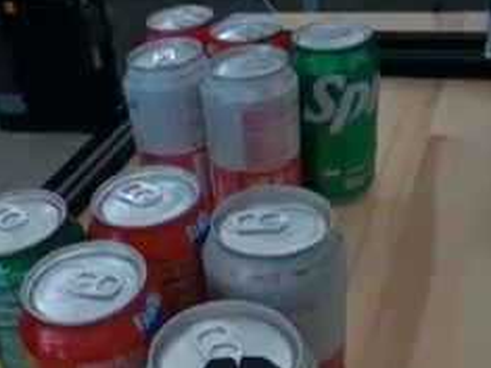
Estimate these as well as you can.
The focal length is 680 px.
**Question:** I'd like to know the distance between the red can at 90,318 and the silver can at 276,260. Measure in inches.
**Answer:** 3.2 in.

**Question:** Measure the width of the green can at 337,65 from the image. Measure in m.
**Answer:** 0.055 m.

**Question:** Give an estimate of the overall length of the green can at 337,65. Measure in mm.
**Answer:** 128 mm.

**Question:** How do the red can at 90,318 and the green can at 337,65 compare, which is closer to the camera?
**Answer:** The red can.

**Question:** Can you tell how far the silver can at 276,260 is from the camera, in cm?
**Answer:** 28.3 cm.

